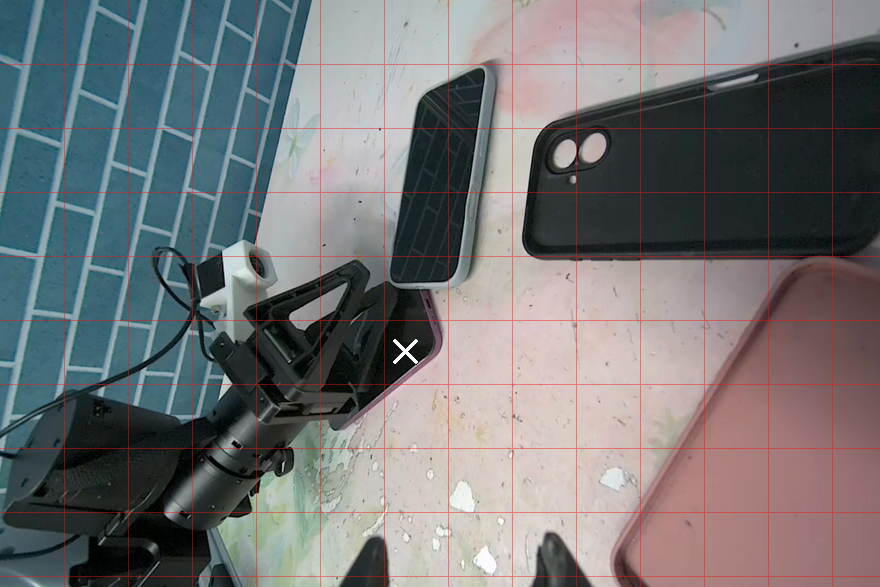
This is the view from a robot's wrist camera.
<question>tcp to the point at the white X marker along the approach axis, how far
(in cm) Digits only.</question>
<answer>21</answer>
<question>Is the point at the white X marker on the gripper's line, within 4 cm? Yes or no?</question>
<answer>No.</answer>
